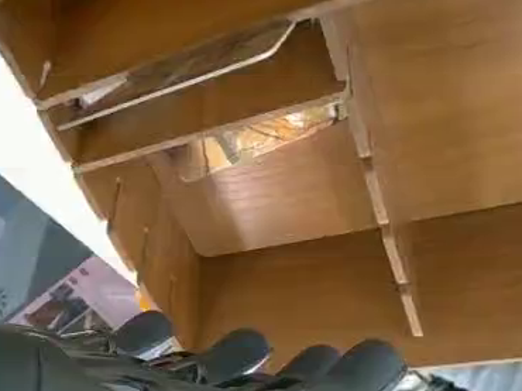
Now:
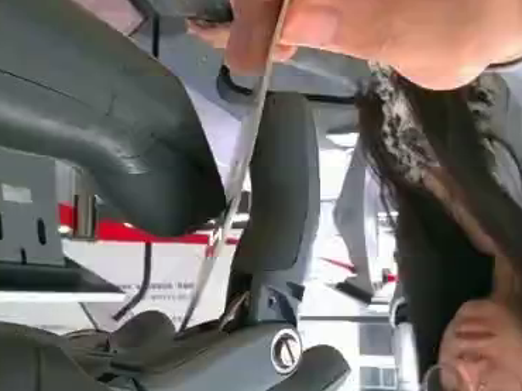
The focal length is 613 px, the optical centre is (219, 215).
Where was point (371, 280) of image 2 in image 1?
out of view
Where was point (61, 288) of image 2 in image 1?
out of view
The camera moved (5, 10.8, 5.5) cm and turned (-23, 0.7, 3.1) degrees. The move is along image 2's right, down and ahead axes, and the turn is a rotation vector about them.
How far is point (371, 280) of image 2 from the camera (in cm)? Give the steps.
Match in image 1: out of view, so can't triangulate
Estimated depth ≈ 341.8 cm
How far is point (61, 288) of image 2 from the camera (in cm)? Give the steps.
Match in image 1: out of view, so can't triangulate
Estimated depth ≈ 112.2 cm
